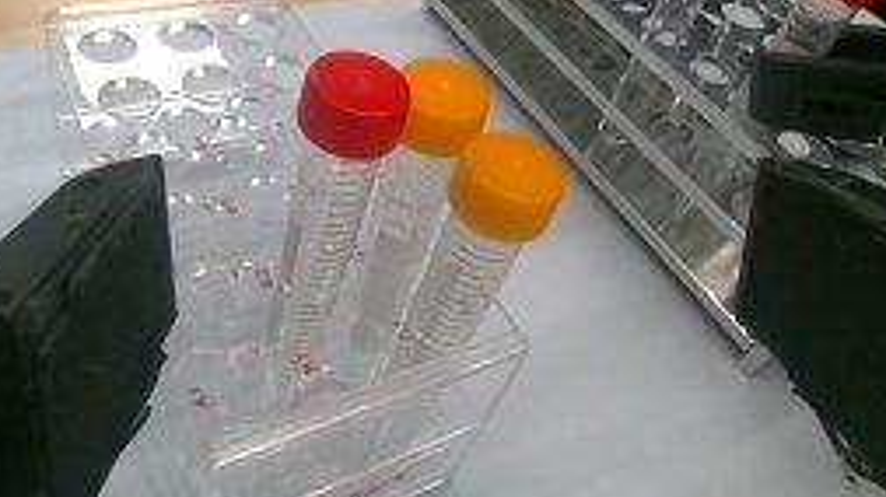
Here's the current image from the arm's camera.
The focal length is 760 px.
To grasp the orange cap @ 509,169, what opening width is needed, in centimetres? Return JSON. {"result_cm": 2.0}
